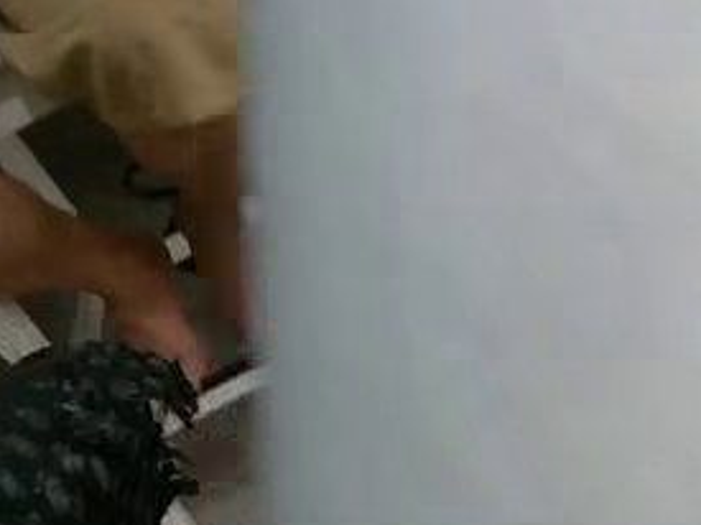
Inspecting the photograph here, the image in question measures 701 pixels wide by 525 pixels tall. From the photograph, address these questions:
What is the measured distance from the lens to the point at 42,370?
0.087 metres

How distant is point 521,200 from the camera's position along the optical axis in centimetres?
5.8

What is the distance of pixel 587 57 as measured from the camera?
0.057 m

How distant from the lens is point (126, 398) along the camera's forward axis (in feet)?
0.284

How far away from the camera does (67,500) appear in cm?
7.4
